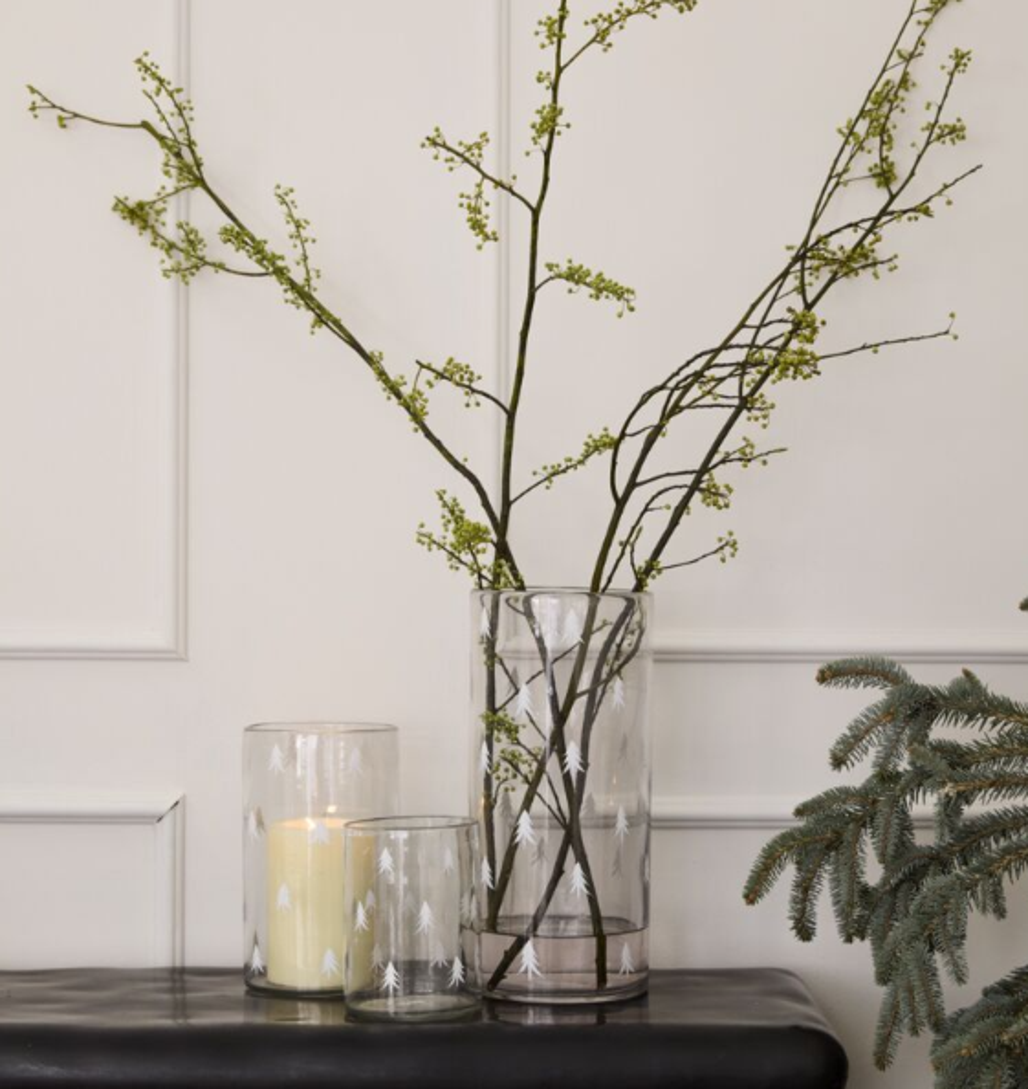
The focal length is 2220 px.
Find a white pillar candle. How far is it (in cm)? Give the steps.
Pixel: (306, 904)
Edges: (305, 818), (306, 989)
Apparent size = √((306 − 305)² + (989 − 818)²) = 171 px
Physical size ≈ 14.1 cm
Distance from the camera = focal length × physical size ÷ apparent size = 2220 × 14.1 ÷ 171 = 183.1 cm
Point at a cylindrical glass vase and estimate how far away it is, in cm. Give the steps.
Pixel: (563, 794)
Edges: (559, 593), (567, 1000)
Apparent size = √((567 − 559)² + (1000 − 593)²) = 407 px
Physical size ≈ 33.3 cm
Distance from the camera = focal length × physical size ÷ apparent size = 2220 × 33.3 ÷ 407 = 181.6 cm
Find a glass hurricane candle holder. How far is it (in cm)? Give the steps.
Pixel: (306, 844)
Edges: (281, 990), (327, 723)
Apparent size = √((327 − 281)² + (990 − 723)²) = 271 px
Physical size ≈ 22.9 cm
Distance from the camera = focal length × physical size ÷ apparent size = 2220 × 22.9 ÷ 271 = 187.6 cm
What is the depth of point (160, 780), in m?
2.017
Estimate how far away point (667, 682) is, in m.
2.027
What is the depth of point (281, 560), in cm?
202.5
